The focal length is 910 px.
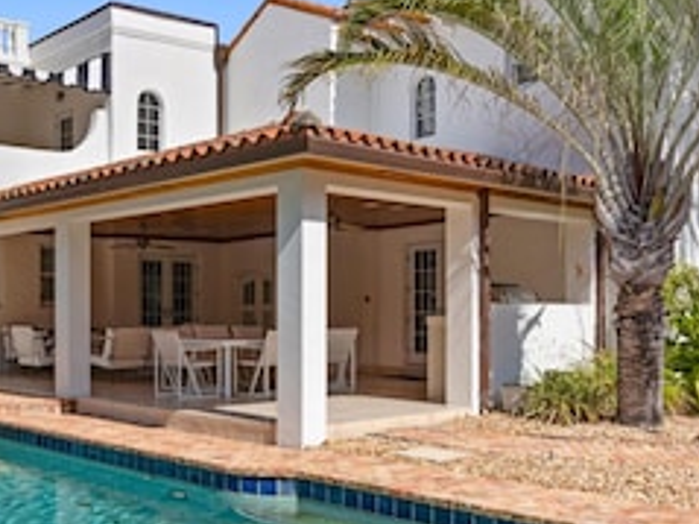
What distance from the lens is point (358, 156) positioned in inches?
447

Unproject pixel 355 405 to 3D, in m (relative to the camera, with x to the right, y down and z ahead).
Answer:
(0.01, 2.27, 14.66)

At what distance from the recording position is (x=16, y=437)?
1333cm

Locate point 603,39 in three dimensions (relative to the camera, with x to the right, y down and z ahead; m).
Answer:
(2.93, -2.69, 12.17)

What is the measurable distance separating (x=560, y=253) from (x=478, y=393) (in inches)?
190

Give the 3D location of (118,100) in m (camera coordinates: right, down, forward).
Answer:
(-5.47, -3.81, 20.97)

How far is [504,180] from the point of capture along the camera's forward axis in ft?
46.0

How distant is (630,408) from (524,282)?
18.9 feet

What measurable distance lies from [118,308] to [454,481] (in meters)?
14.0

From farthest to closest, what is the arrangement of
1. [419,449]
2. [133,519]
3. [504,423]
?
[504,423] → [419,449] → [133,519]

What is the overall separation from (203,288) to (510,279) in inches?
332

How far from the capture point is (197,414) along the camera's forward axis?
507 inches

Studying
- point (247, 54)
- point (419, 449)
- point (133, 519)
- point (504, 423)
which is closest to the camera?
point (133, 519)

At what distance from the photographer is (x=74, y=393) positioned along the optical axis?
1493 centimetres

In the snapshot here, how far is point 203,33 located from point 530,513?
57.9 feet

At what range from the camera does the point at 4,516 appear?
9.24 metres

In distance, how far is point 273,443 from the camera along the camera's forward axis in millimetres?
11834

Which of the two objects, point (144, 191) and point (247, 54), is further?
point (247, 54)

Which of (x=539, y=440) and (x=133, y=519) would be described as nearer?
(x=133, y=519)

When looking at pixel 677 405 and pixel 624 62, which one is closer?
pixel 624 62

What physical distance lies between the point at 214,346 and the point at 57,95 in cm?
1084

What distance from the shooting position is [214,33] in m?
23.5

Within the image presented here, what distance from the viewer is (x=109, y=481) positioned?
1115cm
